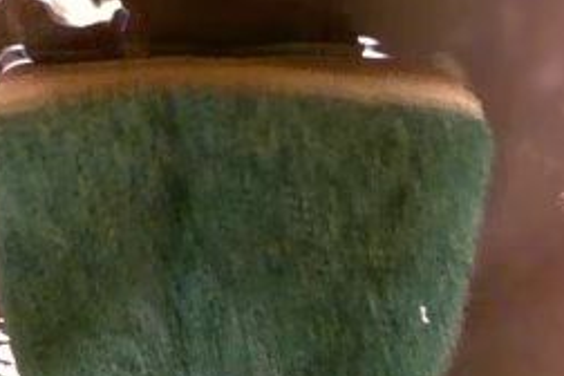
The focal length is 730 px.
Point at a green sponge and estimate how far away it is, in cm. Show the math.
Pixel: (229, 209)
Opposite edges: (10, 331), (457, 331)
Size in pixels = 457 - 10 = 447 px
Physical size: about 5.4 cm
Depth = focal length * physical size / size in pixels = 730 * 5.4 / 447 = 8.8 cm
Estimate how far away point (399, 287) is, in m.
0.084
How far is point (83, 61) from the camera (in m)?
0.097
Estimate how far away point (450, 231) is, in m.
0.083
